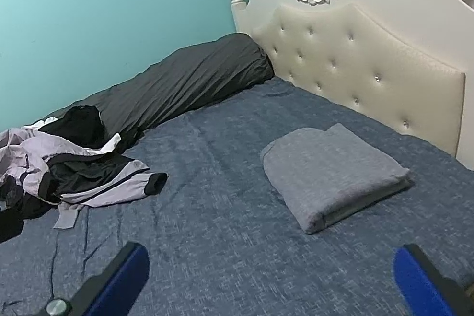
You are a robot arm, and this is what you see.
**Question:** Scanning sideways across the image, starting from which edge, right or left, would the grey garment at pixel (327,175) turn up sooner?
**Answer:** right

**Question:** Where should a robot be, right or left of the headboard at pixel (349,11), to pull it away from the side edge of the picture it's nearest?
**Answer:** left

